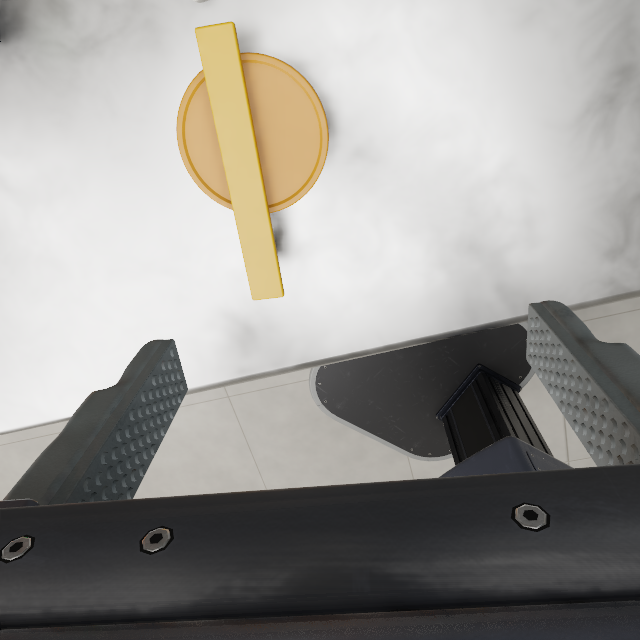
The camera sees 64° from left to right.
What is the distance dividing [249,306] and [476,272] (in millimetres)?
233

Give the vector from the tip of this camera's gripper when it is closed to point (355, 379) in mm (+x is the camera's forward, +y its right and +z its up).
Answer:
(1096, 79, -138)

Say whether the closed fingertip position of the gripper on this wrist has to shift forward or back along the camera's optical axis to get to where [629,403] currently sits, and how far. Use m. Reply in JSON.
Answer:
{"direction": "back", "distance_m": 0.059}

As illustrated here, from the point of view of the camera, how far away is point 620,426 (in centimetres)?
10.2

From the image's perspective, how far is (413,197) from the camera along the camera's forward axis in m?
0.47

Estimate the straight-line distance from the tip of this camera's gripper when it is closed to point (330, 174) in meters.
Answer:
0.34

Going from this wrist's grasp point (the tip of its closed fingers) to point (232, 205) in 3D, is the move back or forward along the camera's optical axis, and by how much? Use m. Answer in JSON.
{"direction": "forward", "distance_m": 0.264}

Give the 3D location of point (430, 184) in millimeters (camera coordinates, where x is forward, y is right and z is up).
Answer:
(470, 102, 125)

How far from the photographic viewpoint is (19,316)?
548 millimetres

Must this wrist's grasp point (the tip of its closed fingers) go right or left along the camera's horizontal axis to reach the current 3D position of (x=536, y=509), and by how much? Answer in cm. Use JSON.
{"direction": "right", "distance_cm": 1.9}

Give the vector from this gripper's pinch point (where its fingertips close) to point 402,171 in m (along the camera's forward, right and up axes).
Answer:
(0.303, 0.066, 0.145)

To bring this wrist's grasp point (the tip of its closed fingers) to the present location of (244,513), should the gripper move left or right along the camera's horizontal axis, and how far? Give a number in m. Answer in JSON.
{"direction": "left", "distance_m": 0.020}

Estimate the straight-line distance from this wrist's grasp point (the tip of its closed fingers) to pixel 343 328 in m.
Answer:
0.37

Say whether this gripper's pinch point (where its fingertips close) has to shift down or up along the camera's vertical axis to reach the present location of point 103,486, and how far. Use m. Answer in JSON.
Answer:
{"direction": "down", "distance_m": 0.028}

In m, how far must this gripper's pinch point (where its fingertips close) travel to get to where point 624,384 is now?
0.08

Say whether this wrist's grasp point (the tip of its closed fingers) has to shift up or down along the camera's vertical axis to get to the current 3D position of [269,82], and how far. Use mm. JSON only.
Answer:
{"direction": "up", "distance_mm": 194}

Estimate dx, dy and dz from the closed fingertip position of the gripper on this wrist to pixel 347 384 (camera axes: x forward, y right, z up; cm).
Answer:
(110.3, 5.9, -15.2)

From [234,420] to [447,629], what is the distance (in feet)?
5.37

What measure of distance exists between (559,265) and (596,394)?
42.7 centimetres

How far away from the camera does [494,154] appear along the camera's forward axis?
1.496ft
